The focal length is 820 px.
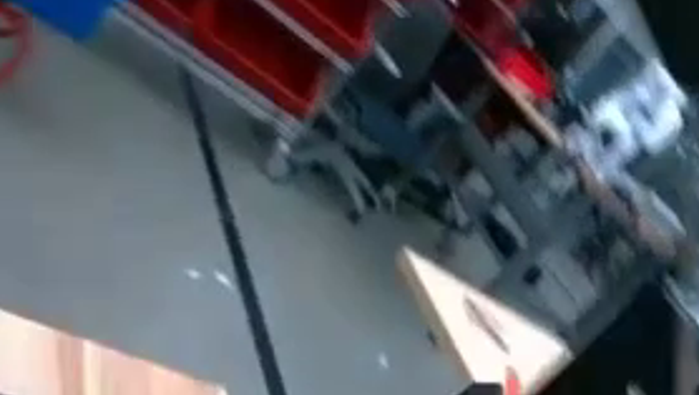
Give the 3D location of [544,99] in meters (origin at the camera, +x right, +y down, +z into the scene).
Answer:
(0.921, -0.466, 3.794)

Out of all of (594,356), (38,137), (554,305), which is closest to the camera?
(594,356)

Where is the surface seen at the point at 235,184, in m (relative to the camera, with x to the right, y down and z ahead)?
(-0.426, -0.042, 3.351)

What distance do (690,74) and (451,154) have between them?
391.0cm

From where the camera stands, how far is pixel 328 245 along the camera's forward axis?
11.552 ft

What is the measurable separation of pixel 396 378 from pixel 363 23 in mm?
1470

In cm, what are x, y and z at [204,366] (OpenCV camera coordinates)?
(-37.7, 45.6, 227.0)

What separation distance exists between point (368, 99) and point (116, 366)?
3146mm

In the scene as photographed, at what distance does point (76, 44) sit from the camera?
339.3 centimetres

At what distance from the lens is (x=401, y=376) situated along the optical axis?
9.827 ft

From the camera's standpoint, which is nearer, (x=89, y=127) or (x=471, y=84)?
(x=89, y=127)

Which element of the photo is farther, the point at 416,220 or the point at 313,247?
the point at 416,220

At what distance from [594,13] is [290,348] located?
2428 mm

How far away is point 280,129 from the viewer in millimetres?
3657

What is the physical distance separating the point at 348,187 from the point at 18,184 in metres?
1.851

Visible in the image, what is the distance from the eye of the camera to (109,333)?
213.6cm

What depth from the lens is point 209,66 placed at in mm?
3454

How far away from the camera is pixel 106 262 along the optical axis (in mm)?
2366

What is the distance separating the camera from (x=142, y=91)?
3.452m

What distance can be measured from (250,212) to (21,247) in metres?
1.125

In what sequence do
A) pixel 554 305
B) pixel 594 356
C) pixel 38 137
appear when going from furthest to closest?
pixel 554 305, pixel 38 137, pixel 594 356

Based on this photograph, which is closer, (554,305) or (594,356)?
(594,356)

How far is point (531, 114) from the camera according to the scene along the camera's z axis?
3619 mm
